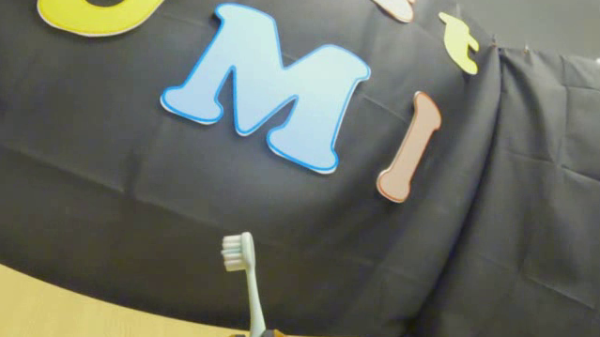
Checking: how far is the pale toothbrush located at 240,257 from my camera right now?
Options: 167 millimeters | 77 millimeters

167 millimeters

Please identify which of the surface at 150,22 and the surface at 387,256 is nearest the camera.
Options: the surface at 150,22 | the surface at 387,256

the surface at 150,22

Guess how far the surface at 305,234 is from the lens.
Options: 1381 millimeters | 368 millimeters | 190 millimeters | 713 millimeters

713 millimeters

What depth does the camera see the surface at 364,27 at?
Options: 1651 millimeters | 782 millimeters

782 millimeters

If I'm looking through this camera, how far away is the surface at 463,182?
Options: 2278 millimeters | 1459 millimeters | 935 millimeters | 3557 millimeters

935 millimeters

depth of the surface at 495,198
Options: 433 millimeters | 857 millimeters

857 millimeters

